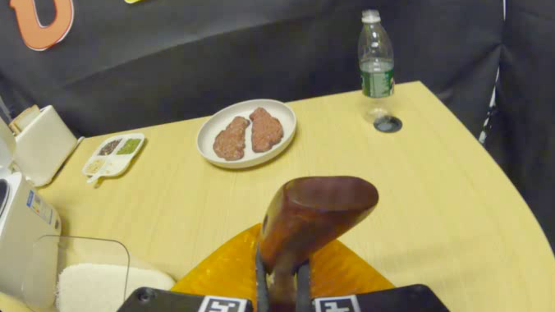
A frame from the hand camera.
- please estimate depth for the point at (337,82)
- 0.656 m
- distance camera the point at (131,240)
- 0.356 m
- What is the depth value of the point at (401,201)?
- 0.317 m
